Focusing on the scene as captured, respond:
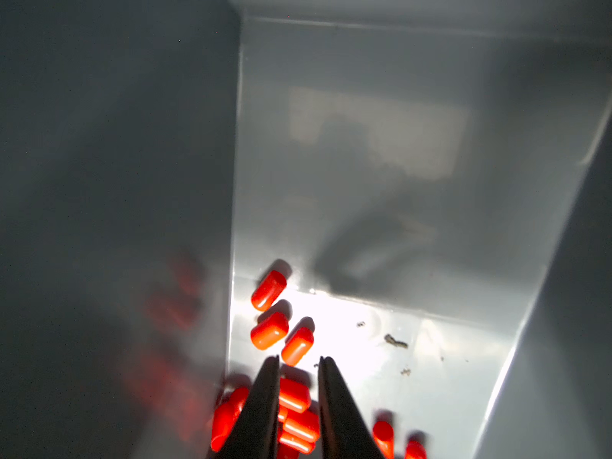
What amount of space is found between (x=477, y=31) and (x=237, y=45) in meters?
0.083

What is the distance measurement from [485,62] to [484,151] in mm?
27

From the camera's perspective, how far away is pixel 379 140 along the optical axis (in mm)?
99

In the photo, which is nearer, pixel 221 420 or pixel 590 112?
pixel 590 112

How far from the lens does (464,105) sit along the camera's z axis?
0.092 meters

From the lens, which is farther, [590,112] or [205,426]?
[205,426]

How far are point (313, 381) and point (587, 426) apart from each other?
0.101 metres

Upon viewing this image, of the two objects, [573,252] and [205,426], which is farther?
[205,426]

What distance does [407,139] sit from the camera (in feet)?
0.319

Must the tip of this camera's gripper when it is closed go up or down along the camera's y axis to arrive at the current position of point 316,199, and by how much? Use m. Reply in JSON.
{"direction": "up", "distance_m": 0.061}

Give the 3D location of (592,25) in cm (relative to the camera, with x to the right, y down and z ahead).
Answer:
(8.9, -5.9, 8.1)

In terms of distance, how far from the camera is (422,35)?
8.9 cm

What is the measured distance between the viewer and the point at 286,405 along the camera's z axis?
127 mm

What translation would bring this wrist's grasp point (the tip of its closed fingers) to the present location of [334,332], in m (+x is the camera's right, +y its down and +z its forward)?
(0.014, -0.004, 0.026)

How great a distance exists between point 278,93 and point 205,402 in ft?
0.428

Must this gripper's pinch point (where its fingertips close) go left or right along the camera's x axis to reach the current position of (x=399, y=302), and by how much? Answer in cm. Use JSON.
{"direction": "right", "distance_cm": 4.2}

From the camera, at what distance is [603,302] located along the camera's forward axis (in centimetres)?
8.7

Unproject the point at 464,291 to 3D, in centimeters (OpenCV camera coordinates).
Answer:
(6.5, 2.4, 10.8)

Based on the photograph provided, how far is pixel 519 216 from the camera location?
0.098 metres

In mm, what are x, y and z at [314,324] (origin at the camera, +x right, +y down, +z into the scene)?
(4, 42, 123)

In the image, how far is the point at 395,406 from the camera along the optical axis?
12.7cm

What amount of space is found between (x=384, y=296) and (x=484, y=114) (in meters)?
0.075

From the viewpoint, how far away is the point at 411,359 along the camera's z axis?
119mm

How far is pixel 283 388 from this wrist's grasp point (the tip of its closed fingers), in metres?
0.041

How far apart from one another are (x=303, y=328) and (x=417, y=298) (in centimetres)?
5.3
